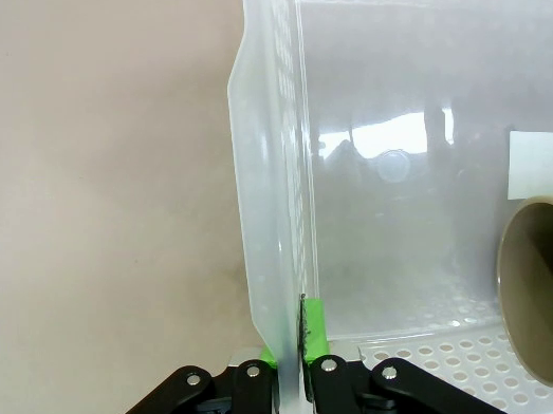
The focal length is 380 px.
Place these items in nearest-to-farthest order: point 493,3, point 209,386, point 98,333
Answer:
1. point 209,386
2. point 493,3
3. point 98,333

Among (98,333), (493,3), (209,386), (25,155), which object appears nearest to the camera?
(209,386)

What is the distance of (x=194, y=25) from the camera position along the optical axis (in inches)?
6.31

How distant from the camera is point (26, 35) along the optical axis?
16.4 centimetres

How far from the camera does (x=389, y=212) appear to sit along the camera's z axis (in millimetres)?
176

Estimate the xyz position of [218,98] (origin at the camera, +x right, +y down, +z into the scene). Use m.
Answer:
(-0.026, -0.049, 0.168)

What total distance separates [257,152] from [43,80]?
5.88 inches

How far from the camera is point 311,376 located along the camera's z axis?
0.099m

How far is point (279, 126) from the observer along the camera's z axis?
10.0 cm

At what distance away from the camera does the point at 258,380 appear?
97mm

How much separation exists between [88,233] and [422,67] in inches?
7.39

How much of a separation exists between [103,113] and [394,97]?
0.140 meters

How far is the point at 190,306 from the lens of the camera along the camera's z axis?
7.68 inches

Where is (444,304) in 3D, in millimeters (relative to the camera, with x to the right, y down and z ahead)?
(89, 52, 185)

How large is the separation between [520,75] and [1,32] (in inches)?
11.12

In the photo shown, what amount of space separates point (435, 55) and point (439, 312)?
5.12 inches

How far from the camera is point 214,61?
16.4cm

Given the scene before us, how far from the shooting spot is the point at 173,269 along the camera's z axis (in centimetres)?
19.0

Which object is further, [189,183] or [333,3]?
[189,183]

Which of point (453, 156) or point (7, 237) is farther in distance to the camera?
point (7, 237)

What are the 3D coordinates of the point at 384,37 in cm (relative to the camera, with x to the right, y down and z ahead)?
(4.8, -7.6, 15.6)

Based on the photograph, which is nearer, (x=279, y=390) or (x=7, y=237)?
(x=279, y=390)

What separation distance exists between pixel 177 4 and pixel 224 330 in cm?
16.6
